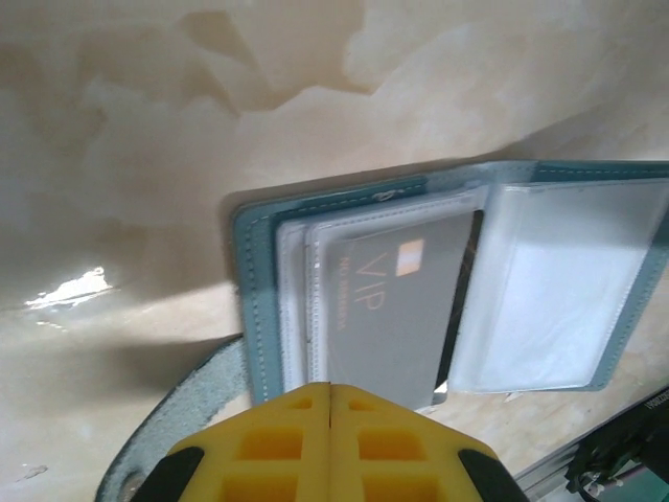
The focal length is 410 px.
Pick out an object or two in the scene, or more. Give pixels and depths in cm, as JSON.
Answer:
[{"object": "grey rectangular credit card", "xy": [397, 314], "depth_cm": 12.9}]

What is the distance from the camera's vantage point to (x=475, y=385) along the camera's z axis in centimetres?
16.9

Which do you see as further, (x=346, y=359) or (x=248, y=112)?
(x=346, y=359)

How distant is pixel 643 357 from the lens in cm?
29.8

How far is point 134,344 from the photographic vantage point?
0.348 ft

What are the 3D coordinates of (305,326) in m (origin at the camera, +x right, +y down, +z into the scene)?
(-0.006, 0.021, 0.118)

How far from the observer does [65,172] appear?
81 millimetres

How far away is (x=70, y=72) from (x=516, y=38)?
112 mm

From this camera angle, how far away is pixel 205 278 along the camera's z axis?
0.106 metres

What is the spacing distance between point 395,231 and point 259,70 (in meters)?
0.053

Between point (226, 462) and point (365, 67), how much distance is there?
0.089 meters

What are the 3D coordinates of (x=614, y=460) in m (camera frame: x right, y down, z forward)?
(0.252, 0.181, 0.358)

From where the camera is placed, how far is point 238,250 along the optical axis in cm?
10.3

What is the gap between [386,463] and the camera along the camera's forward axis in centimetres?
6.1

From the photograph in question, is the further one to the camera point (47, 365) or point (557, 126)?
point (557, 126)

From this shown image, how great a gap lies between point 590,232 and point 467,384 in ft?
0.246

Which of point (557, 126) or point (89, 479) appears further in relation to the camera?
point (557, 126)

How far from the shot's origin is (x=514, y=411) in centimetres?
23.8
